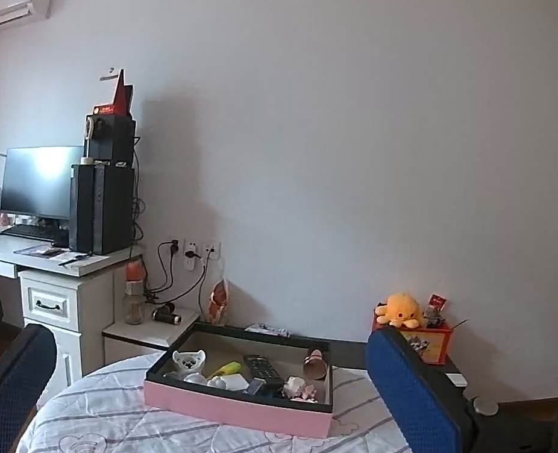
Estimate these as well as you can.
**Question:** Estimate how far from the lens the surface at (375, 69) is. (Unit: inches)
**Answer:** 61 inches

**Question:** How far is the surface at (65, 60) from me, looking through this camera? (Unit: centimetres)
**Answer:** 167 centimetres

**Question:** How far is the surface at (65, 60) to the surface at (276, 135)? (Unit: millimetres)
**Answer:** 1268 millimetres

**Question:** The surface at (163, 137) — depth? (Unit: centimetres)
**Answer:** 164 centimetres

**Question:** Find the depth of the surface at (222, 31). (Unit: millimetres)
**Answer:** 1593 millimetres

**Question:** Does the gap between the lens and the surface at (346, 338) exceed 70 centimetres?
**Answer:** yes

